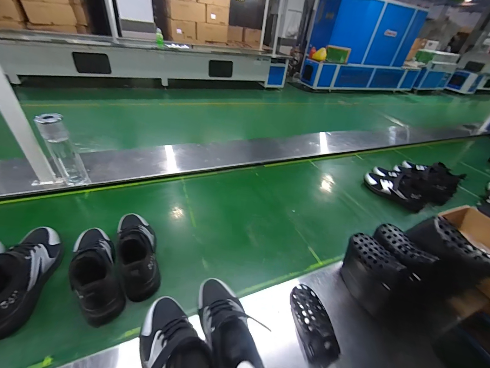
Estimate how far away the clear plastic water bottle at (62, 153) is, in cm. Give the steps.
Edge pixels: (46, 113), (78, 185)
Real size across the view ≈ 26.5 cm
Apparent size = √((78 - 46)² + (185 - 113)²) = 79 px
Focal length ≈ 220 px
Depth = focal length · real size / apparent size = 220 · 26.5 / 79 = 73.8 cm
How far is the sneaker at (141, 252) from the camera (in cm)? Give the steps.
Edge pixels: (131, 213), (143, 301)
Real size across the view ≈ 23.6 cm
Apparent size = √((143 - 131)² + (301 - 213)²) = 89 px
Depth = focal length · real size / apparent size = 220 · 23.6 / 89 = 58.3 cm
